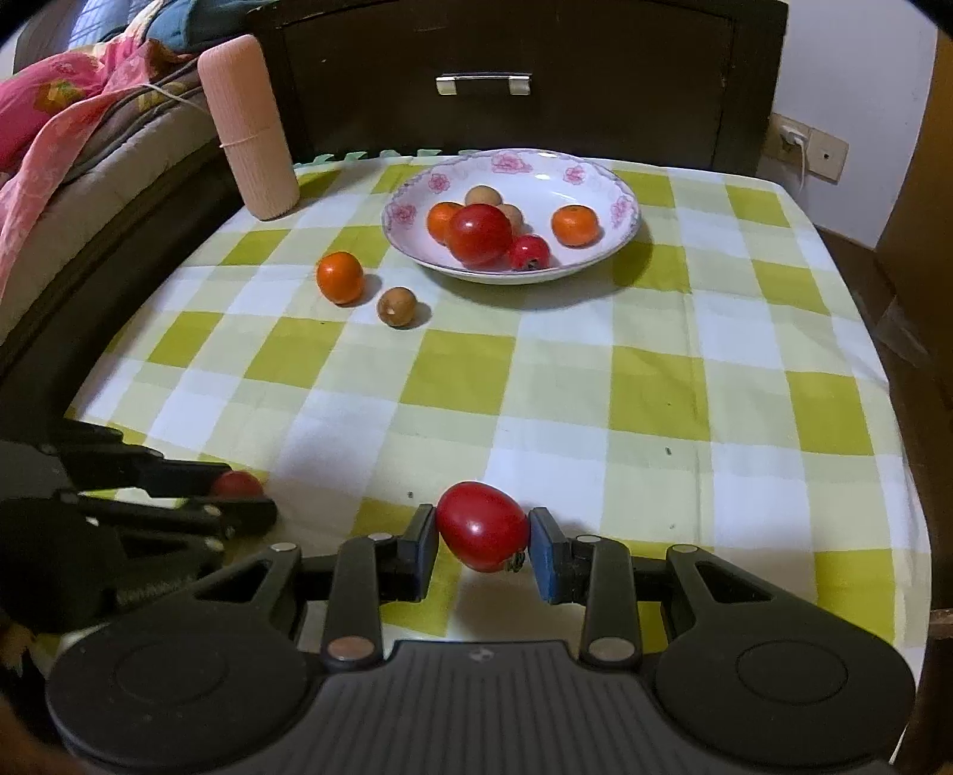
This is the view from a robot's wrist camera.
further back: the small brown longan at <398, 302> or the red fruit at <481, 523> - the small brown longan
depth at the plate at <537, 181> - 33.3 cm
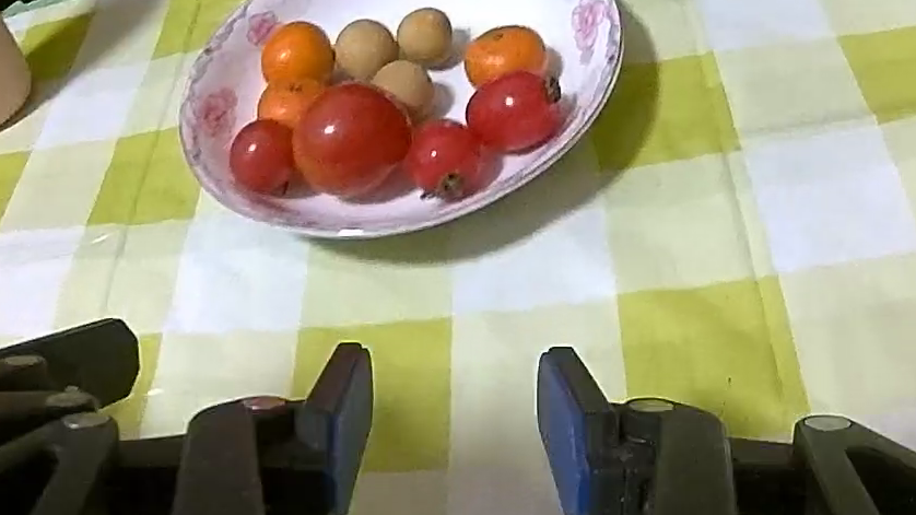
depth at the large red tomato at <350, 140> - 28.4 cm
